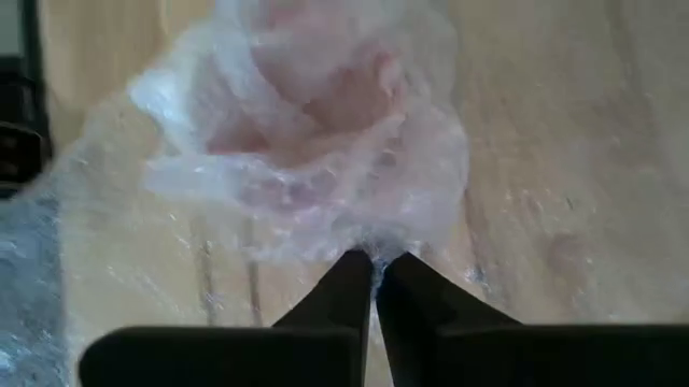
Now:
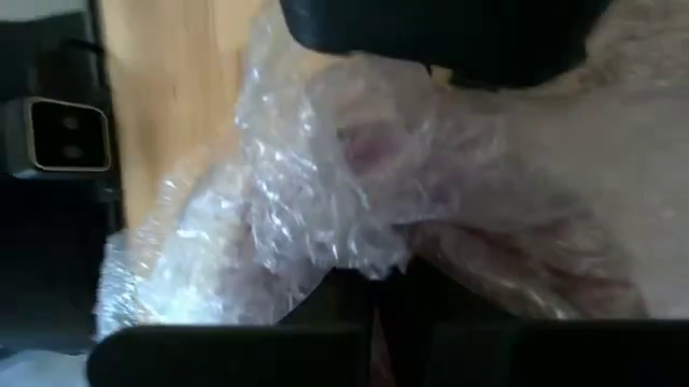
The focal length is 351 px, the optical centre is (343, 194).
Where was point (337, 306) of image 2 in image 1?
on the gripper
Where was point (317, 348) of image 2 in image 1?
on the gripper
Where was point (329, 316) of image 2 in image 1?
on the gripper
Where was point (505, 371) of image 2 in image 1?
on the gripper
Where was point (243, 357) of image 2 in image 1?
on the gripper
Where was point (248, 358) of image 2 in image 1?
on the gripper
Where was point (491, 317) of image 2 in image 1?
on the gripper
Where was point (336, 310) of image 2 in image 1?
on the gripper
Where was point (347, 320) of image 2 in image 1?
on the gripper
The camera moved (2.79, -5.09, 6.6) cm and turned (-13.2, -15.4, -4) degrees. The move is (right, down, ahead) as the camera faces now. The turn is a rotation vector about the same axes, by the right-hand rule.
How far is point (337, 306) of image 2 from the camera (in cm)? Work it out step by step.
Same point in image 1: it moves with the camera, so can't triangulate
Depth by eye ≈ 6.2 cm
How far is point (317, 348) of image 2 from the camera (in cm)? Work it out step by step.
Same point in image 1: it moves with the camera, so can't triangulate
Depth by eye ≈ 3.4 cm
